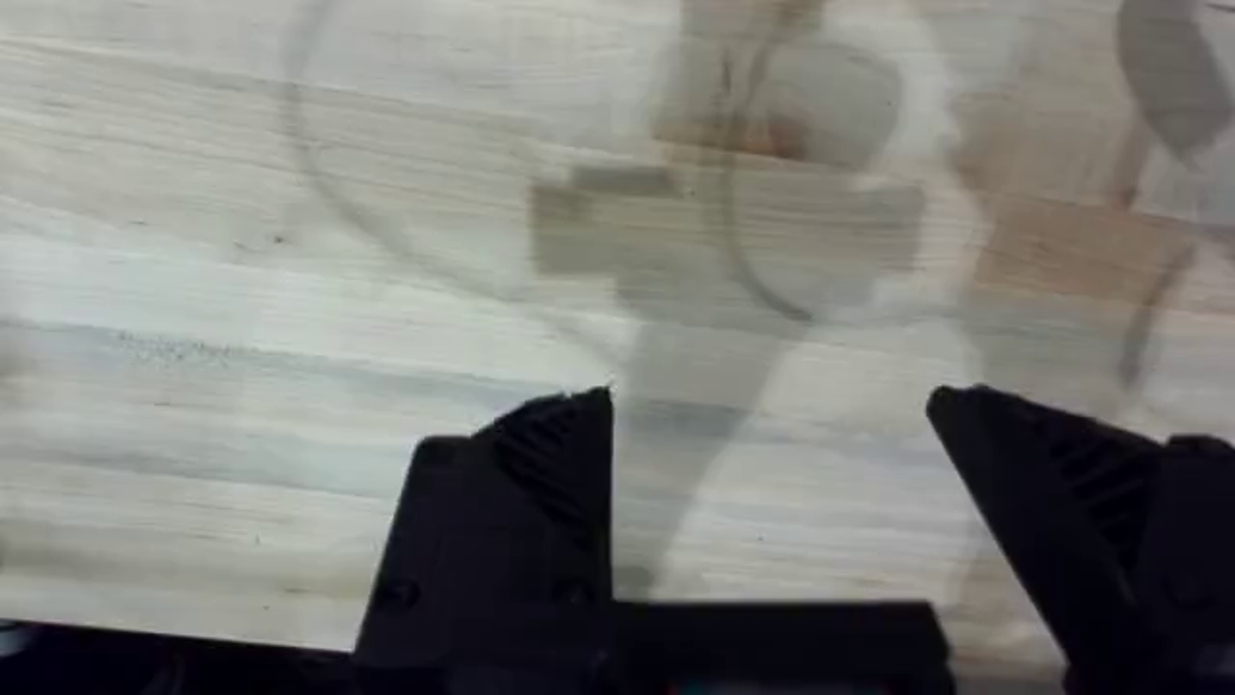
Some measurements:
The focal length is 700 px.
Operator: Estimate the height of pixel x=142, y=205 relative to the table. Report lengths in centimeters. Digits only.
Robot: 0.0
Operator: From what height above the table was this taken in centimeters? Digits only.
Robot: 34.3
